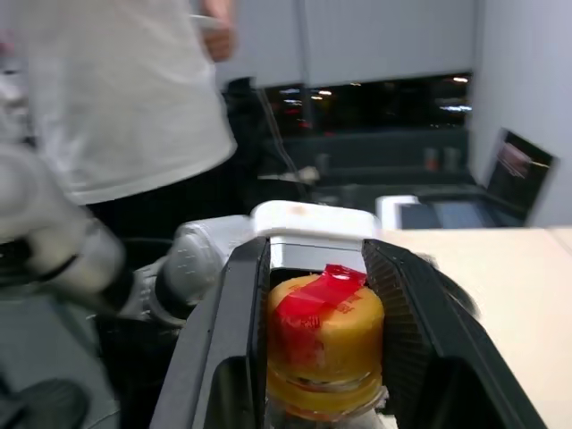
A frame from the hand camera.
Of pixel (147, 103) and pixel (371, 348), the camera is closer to pixel (371, 348).
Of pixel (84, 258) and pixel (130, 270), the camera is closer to pixel (84, 258).
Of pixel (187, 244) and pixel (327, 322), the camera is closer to pixel (327, 322).
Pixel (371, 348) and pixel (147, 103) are 58.8 cm apart.
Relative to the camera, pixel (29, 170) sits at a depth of 22.9 cm.
